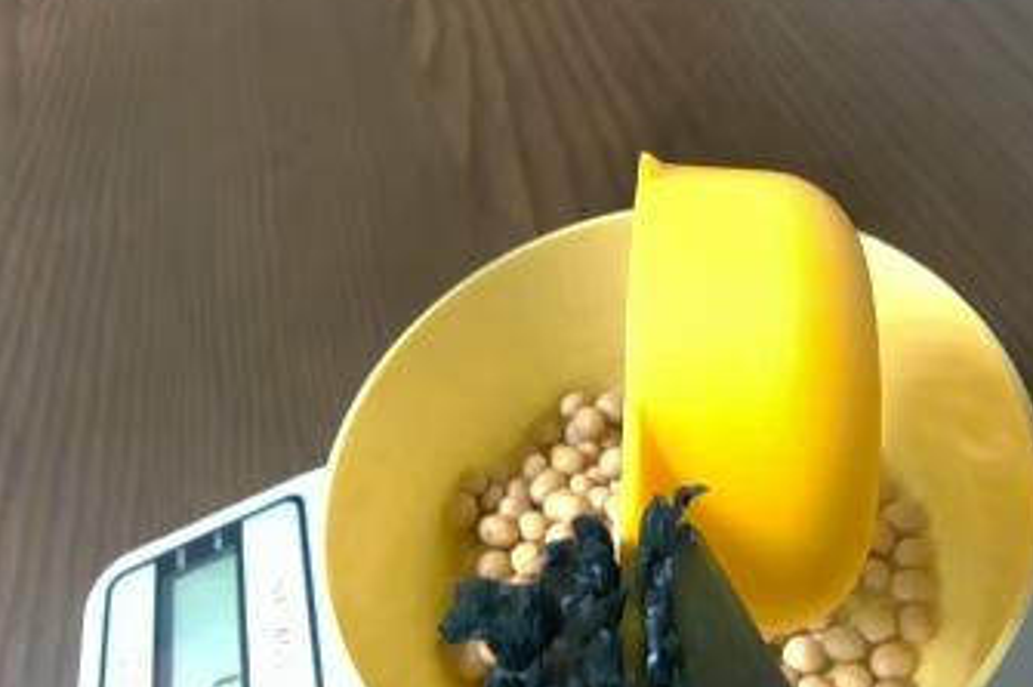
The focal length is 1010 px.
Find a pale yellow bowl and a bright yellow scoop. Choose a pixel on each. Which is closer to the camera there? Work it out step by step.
Pale yellow bowl: pixel (516, 340), depth: about 21.1 cm
Bright yellow scoop: pixel (753, 365), depth: about 11.2 cm
Compare the depths: 11.2 < 21.1
Answer: bright yellow scoop
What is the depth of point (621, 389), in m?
0.222
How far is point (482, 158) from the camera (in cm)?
37.1
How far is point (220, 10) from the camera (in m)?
0.493
